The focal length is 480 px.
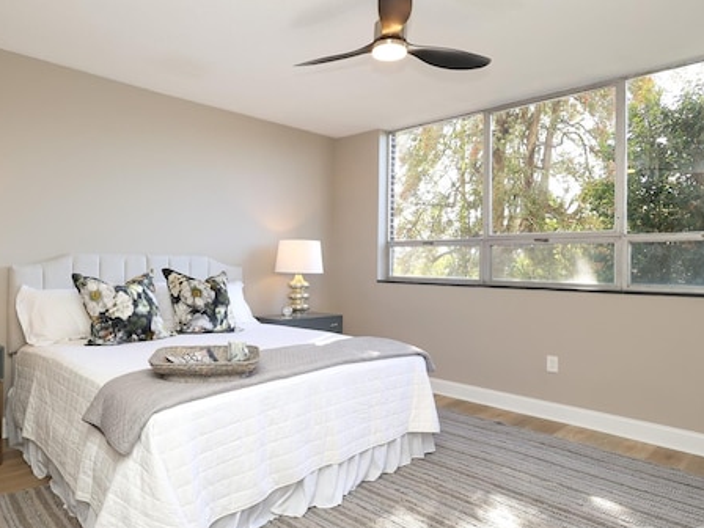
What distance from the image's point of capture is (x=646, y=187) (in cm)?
355

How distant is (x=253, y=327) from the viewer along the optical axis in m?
3.47

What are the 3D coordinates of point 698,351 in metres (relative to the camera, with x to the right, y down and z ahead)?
(2.10, 0.54, 3.25)

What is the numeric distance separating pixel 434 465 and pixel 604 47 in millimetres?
2663

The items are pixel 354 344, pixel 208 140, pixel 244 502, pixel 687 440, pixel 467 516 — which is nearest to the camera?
pixel 244 502

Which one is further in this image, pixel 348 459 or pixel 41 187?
pixel 41 187

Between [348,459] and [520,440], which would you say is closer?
[348,459]

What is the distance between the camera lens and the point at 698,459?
10.3 feet

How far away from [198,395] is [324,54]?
7.45 feet

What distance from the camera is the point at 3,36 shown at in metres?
2.70

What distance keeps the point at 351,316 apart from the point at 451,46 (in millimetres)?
2731

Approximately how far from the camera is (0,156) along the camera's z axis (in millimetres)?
2833

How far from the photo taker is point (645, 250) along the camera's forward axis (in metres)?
3.54

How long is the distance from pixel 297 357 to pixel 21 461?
68.5 inches

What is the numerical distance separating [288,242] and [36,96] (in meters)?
2.16

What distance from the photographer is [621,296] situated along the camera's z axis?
3.51m

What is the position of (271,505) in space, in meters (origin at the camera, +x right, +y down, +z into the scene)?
(-0.37, 1.08, 2.09)

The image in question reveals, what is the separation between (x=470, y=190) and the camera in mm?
4375

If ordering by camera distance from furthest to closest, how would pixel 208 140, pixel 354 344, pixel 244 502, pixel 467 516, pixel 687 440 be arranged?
pixel 208 140 → pixel 687 440 → pixel 354 344 → pixel 467 516 → pixel 244 502

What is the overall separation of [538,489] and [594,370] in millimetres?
1341

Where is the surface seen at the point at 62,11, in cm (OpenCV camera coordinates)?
(-154, -133, 244)

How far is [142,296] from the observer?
2885mm

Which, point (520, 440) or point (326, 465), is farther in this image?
point (520, 440)
